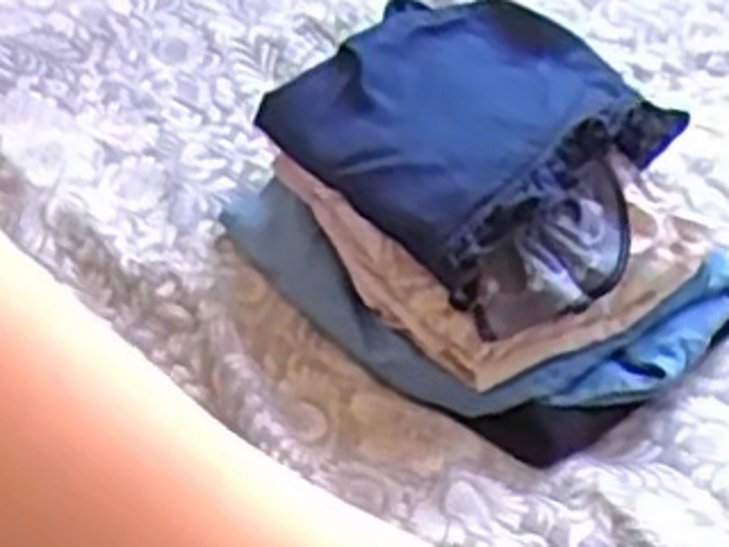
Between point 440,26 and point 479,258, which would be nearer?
point 479,258

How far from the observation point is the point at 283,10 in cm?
102.7

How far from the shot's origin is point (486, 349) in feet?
2.325

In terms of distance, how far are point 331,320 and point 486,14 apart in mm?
221

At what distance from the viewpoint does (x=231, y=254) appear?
84.2 cm

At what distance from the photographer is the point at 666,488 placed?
0.700 metres

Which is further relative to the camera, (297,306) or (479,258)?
(297,306)

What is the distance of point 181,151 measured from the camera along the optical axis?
0.910 m

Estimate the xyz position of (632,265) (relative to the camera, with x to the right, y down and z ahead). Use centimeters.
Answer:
(15.1, -0.5, 74.0)

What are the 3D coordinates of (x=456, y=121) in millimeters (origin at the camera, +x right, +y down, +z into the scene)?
(53, -86, 760)

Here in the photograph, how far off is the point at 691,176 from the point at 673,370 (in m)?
0.184

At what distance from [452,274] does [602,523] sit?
0.497 ft

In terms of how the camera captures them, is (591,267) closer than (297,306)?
Yes

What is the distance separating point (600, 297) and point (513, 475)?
107mm

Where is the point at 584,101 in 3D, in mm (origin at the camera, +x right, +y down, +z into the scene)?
(129, -101, 779)

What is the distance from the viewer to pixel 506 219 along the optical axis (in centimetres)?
69.4

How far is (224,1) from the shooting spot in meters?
1.039

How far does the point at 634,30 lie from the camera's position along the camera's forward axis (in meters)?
0.992

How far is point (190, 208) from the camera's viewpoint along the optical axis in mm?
873

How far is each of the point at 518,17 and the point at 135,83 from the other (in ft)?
0.954

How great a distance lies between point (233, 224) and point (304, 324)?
0.305 ft
